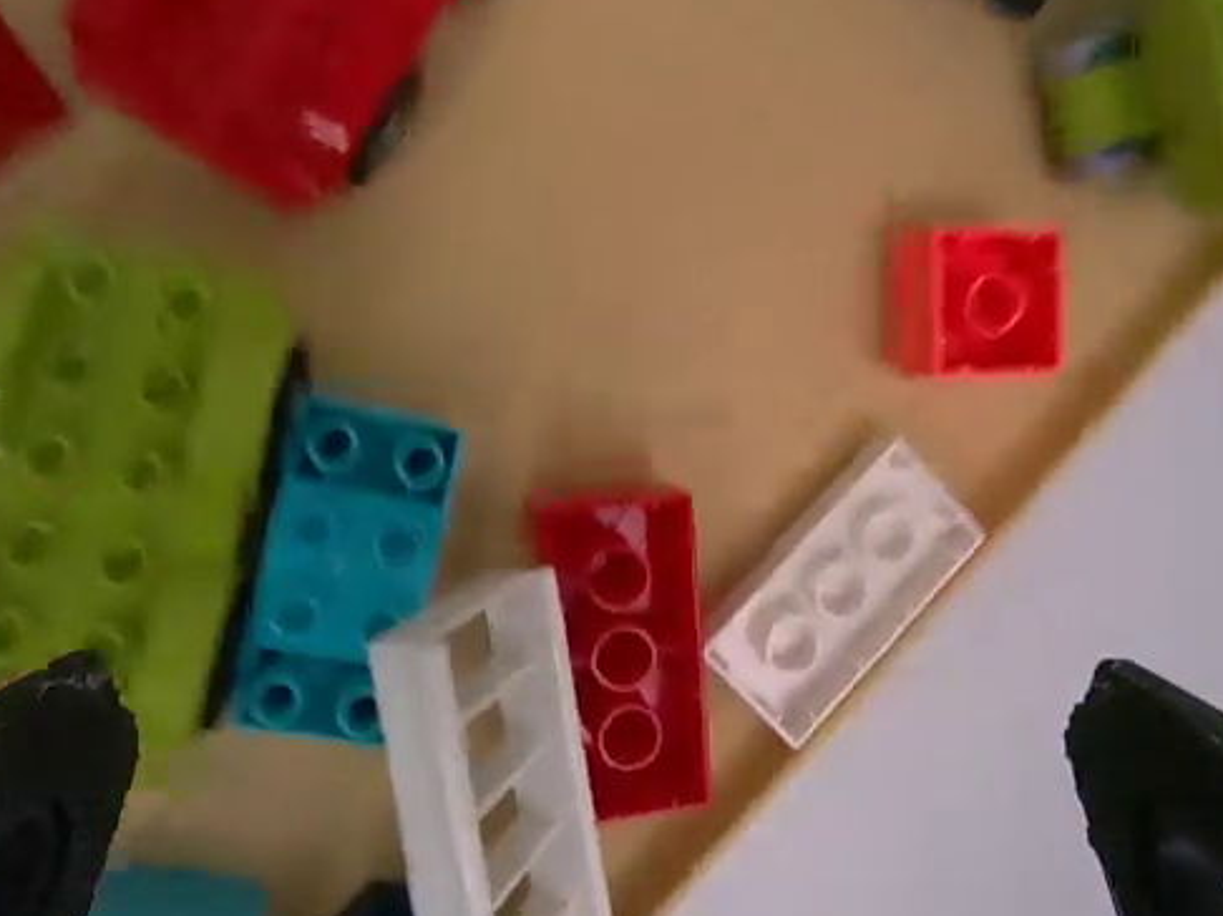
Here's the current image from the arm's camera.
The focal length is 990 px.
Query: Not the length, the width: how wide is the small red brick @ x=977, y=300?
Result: 0.039 m
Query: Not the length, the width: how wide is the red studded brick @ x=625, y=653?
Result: 0.027 m
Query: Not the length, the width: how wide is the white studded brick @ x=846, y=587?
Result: 0.035 m
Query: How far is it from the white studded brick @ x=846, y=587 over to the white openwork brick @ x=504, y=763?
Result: 0.086 m
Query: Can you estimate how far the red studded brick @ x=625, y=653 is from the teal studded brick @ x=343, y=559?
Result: 0.059 m
